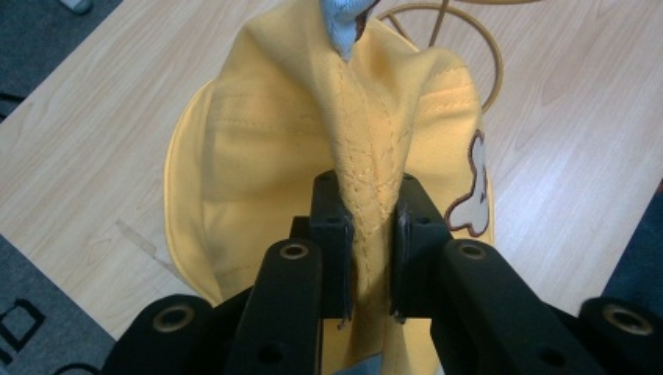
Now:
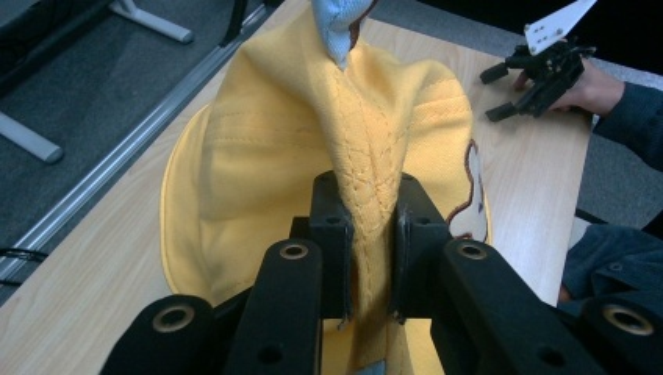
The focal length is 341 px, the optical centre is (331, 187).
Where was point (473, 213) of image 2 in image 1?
moved
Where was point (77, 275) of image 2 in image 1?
[91, 87]
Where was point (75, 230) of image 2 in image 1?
[89, 39]
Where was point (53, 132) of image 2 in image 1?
out of view
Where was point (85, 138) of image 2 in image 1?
out of view
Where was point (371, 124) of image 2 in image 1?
moved
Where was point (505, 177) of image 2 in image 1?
[626, 29]
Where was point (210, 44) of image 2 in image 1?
out of view
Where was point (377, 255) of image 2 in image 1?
moved
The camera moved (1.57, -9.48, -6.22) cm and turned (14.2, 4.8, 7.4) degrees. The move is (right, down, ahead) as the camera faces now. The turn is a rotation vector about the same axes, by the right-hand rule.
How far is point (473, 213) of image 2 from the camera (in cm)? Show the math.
Same point in image 1: it moved, so can't triangulate
Estimated depth ~ 15.5 cm
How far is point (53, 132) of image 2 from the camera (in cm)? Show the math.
Same point in image 1: out of view, so can't triangulate
Estimated depth ~ 133.5 cm
